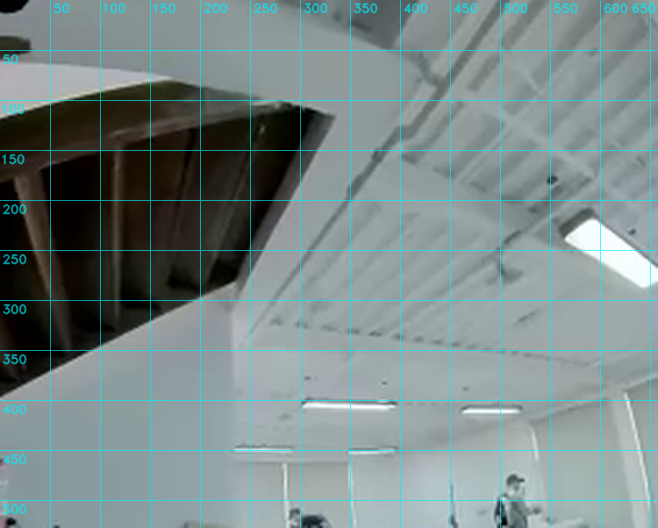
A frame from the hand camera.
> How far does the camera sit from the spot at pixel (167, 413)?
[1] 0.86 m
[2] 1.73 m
2
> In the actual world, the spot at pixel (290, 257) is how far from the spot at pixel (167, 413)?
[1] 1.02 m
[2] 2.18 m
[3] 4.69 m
1
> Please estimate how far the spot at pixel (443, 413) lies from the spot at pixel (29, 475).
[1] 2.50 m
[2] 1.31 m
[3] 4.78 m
3
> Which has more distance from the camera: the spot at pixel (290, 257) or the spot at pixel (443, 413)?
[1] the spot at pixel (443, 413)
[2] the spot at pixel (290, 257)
1
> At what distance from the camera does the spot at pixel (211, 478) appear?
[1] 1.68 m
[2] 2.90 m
1
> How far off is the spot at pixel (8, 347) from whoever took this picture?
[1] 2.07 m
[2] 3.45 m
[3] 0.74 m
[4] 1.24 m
4
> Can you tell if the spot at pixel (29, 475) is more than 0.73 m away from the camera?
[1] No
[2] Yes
2
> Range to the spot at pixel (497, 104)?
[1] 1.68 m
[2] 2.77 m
1
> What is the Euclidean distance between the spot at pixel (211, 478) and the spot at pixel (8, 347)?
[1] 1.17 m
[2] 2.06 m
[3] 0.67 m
1
